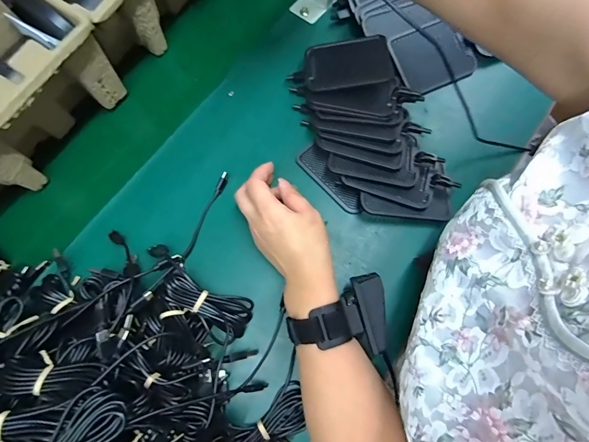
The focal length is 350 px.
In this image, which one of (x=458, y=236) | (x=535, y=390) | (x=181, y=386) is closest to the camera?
(x=535, y=390)

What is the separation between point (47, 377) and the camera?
0.28 meters

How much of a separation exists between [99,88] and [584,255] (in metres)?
0.46

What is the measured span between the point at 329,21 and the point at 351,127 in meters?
0.17

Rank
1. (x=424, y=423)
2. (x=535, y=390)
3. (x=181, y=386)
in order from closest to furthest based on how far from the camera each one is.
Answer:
(x=535, y=390) < (x=424, y=423) < (x=181, y=386)

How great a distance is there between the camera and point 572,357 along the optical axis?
167mm

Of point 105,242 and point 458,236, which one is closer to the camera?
point 458,236

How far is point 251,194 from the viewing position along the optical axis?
340mm

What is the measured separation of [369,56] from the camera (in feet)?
1.38

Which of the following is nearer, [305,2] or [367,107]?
[367,107]

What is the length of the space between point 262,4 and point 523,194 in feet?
1.52

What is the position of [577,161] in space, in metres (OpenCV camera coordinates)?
(0.172, -0.036, 0.214)

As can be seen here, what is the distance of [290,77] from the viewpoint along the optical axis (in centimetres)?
43.4

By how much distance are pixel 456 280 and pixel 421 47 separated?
32.1 cm

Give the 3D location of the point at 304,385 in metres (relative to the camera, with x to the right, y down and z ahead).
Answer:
(0.009, 0.146, 0.315)

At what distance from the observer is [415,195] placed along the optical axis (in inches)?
14.95

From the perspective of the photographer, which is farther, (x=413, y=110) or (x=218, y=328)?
(x=413, y=110)

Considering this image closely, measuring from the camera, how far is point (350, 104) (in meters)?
0.40

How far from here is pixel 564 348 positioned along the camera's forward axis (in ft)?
0.56

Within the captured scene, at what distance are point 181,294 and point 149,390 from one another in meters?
0.09

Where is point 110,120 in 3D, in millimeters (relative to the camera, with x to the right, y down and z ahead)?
(-240, -131, 461)

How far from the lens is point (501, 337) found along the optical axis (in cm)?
21.5

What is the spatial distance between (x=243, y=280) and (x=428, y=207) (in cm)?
21.9
